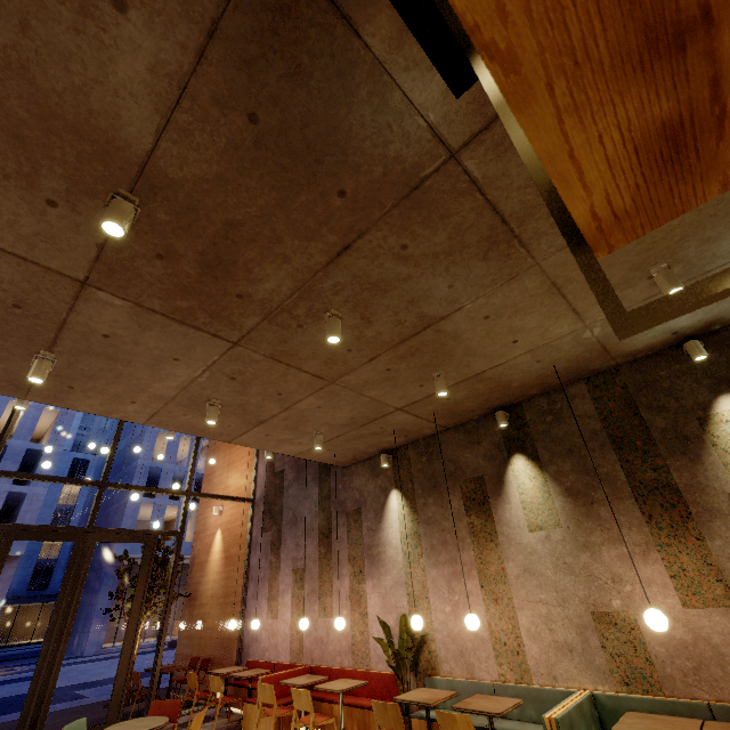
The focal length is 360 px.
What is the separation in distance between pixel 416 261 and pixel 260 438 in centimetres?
486

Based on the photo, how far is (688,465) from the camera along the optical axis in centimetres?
454

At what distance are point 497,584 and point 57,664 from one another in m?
8.34

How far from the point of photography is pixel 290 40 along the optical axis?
6.51 feet

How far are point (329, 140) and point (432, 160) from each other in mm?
742

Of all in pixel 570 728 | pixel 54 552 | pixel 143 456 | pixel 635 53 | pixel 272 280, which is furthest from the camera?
pixel 54 552

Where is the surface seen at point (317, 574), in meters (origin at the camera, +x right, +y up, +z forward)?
(-1.08, -4.76, 8.30)

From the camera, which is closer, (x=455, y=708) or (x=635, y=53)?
(x=635, y=53)

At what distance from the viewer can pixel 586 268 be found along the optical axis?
685 mm

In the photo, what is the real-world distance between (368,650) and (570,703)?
12.4 feet

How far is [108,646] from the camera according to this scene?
27.9 m

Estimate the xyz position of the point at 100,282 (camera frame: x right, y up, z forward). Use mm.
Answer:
(-2420, 758, 3346)

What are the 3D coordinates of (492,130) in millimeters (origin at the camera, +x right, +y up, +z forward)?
(856, 1578, 2457)

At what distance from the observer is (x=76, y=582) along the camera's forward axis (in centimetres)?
761

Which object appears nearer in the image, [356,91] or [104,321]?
[356,91]

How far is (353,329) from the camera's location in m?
4.21

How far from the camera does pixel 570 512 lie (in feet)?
17.2

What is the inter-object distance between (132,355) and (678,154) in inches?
196

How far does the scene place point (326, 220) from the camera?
2.96 metres

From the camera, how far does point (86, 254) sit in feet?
10.1

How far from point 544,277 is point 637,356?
2.68m

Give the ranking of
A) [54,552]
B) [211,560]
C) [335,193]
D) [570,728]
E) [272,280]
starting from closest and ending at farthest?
[335,193], [272,280], [570,728], [211,560], [54,552]

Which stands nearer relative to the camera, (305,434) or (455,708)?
(455,708)
